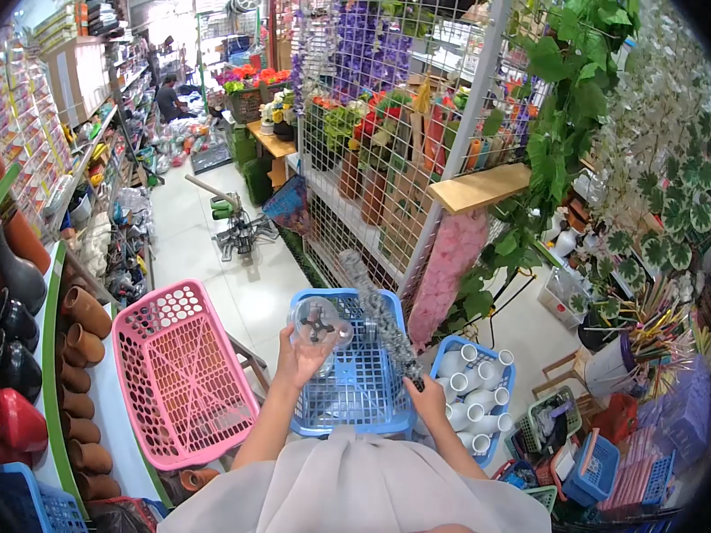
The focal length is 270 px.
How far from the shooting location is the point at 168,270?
170.4 centimetres

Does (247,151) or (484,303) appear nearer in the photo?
(484,303)

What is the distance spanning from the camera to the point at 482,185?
55.7 centimetres

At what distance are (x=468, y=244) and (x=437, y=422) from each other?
0.45 meters

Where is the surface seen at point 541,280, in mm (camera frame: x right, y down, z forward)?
(1533, 120, 1856)

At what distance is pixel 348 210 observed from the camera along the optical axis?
1.10 metres

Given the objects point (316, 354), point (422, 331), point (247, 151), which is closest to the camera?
point (316, 354)

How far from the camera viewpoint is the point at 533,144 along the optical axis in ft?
1.47

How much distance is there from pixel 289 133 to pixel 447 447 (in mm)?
1971

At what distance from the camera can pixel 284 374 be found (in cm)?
43.6

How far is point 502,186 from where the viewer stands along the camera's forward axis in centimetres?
56.7

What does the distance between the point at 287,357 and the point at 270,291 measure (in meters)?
1.35

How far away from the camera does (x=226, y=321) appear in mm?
1529

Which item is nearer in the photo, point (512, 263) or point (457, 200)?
point (457, 200)

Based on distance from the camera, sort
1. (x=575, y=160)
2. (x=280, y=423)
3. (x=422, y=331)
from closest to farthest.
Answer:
(x=280, y=423) → (x=575, y=160) → (x=422, y=331)

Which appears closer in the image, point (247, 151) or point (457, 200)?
point (457, 200)

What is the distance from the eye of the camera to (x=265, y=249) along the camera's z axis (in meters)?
1.88

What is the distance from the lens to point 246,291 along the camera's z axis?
168.9cm

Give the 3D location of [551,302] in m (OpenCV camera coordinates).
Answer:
(1.572, 0.291, 1.754)

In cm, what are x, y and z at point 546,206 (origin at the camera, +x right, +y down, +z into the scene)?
(55.4, -16.9, 63.1)

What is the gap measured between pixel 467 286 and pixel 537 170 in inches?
19.48

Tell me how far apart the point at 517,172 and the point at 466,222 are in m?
0.22

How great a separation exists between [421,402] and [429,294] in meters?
0.37
